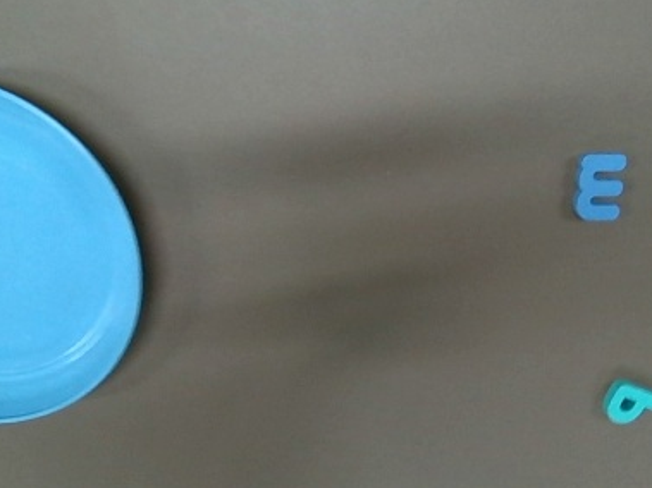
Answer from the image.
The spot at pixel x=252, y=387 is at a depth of 40 centimetres.
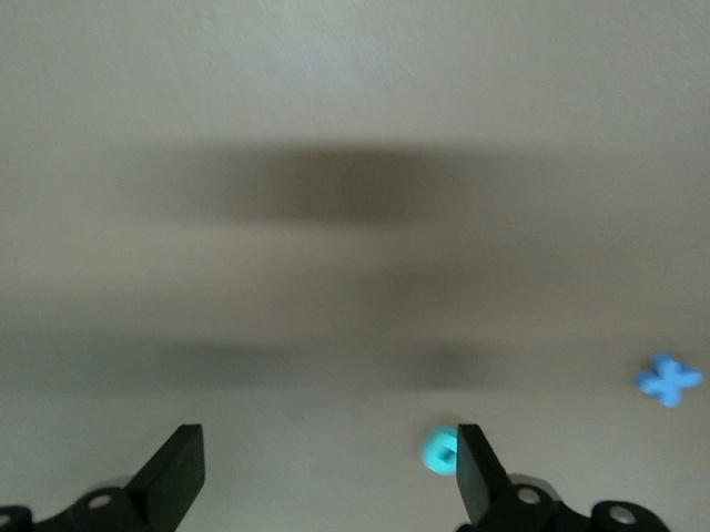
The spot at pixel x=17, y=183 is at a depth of 17 centimetres.
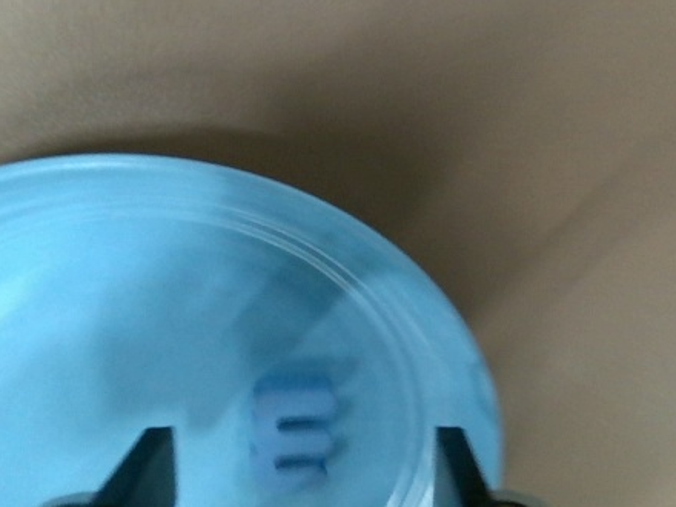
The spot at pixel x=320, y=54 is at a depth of 15 centimetres.
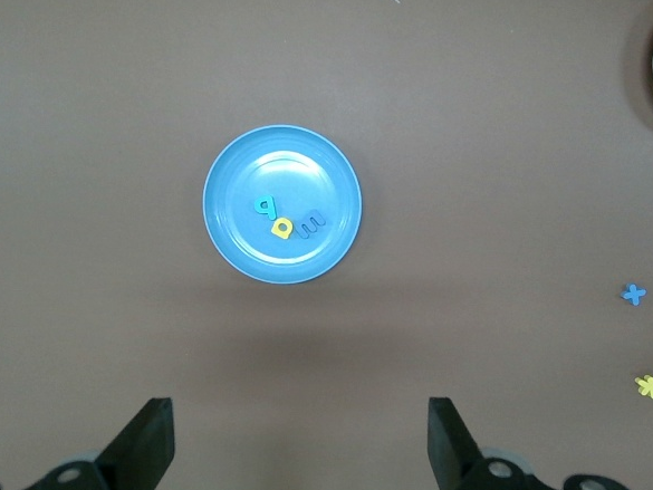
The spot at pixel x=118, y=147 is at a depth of 55 centimetres.
